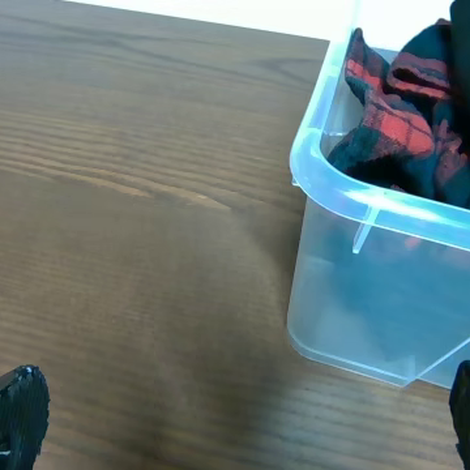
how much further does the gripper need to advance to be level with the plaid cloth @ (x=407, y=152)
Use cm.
11.1
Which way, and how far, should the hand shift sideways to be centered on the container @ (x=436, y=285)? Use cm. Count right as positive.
7.6
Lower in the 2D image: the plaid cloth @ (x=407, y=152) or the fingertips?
the fingertips
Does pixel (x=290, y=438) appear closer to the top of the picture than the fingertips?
no
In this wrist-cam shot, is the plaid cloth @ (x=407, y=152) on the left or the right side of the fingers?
right
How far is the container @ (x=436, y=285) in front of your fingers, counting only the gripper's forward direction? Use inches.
2.6
